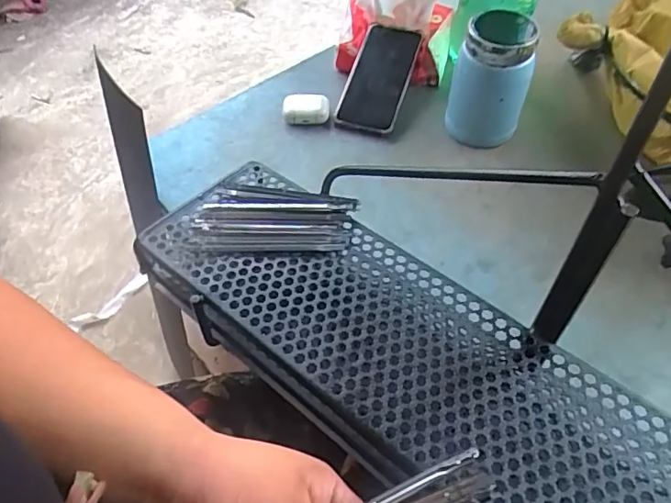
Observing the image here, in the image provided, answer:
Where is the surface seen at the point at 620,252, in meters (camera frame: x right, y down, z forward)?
(0.289, 0.001, 0.537)

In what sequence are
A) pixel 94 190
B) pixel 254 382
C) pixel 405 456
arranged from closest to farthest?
1. pixel 405 456
2. pixel 254 382
3. pixel 94 190

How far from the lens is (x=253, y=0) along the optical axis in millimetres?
1614

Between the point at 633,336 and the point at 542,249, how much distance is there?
0.12 meters

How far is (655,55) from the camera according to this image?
614 mm

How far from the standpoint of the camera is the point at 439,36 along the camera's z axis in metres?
0.70

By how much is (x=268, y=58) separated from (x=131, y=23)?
43.9 cm

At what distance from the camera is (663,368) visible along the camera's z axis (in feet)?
1.53

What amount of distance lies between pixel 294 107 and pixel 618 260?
41.4 cm

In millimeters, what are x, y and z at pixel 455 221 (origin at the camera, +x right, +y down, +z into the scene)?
(132, -33, 580)

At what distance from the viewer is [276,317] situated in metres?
0.41

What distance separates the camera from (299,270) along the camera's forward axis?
43.8cm

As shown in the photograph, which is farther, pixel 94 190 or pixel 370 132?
pixel 94 190

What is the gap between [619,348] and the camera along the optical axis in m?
0.48

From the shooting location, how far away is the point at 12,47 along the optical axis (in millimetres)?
1486

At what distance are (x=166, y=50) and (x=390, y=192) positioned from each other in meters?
1.13

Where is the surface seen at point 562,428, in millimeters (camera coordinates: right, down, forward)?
(150, 117, 350)

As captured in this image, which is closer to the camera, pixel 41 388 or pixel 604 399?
pixel 41 388

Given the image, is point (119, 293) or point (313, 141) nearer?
point (313, 141)

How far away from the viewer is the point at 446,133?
2.120 feet

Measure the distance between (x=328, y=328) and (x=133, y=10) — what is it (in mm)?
1534

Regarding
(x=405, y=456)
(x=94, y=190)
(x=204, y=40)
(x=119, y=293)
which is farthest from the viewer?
(x=204, y=40)

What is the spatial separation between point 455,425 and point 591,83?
22.73 inches
